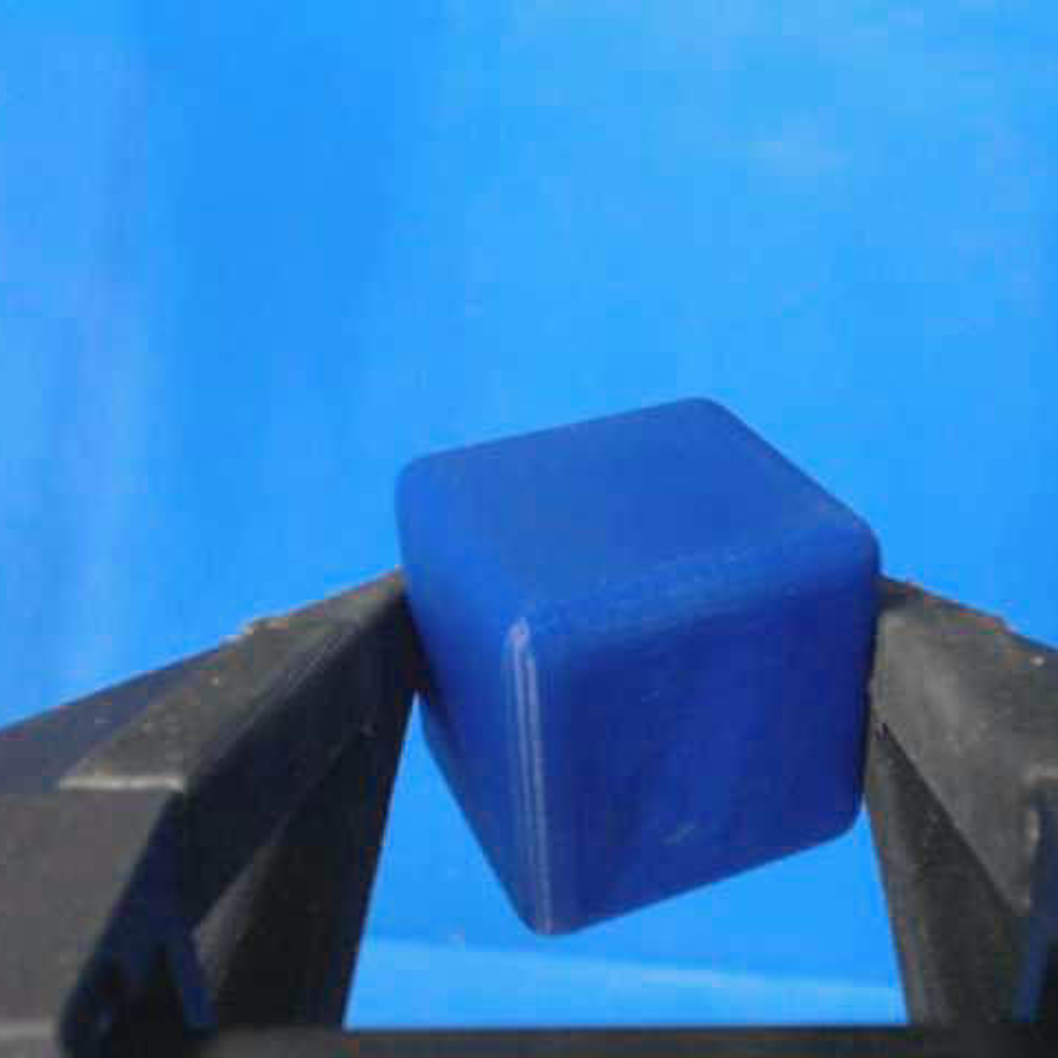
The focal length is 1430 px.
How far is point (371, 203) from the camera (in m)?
0.384
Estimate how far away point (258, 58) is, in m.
0.391
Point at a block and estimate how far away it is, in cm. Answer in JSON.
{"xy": [635, 660], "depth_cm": 12.8}
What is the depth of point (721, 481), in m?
0.145
